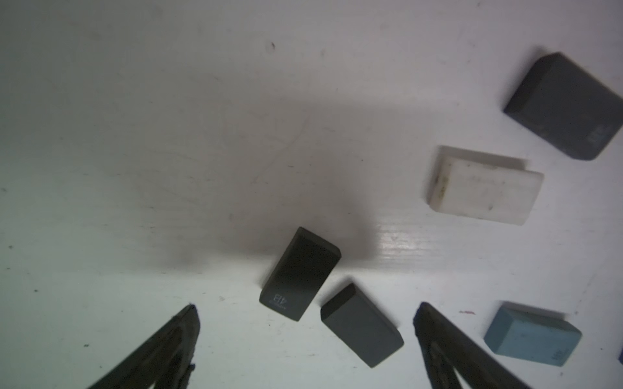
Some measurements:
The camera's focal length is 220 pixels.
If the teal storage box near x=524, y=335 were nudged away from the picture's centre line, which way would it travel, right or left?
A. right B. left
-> A
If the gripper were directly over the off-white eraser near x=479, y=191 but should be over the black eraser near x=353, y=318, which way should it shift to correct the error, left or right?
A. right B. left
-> B
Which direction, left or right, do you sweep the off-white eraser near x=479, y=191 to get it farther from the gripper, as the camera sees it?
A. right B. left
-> A
